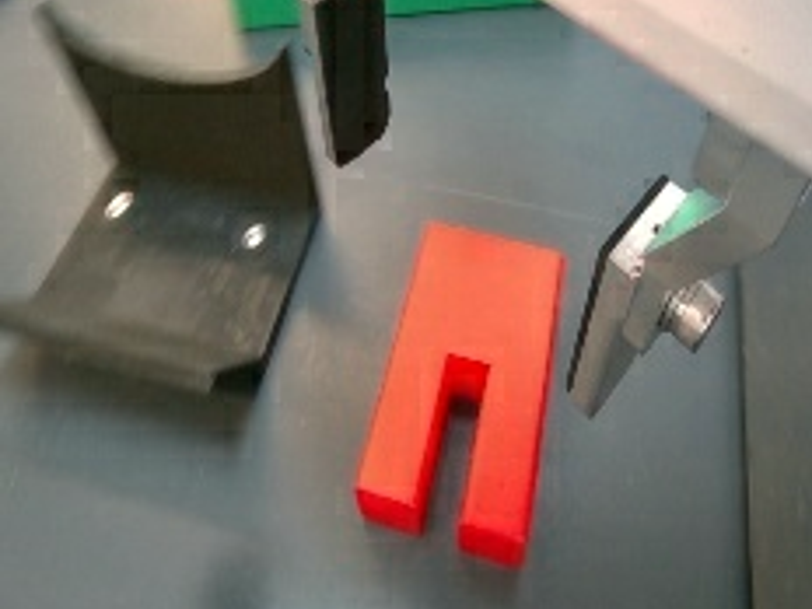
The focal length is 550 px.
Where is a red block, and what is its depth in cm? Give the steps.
Pixel: (481, 309)
Edge pixels: (389, 374), (542, 410)
Size in pixels = sqrt((542 - 389)^2 + (410 - 374)^2) = 157 px
Actual size: about 6.0 cm
Distance from the camera = focal length * actual size / size in pixels = 550 * 6.0 / 157 = 21.0 cm
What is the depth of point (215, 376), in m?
0.204
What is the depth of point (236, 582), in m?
0.206
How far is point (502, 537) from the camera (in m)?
0.189
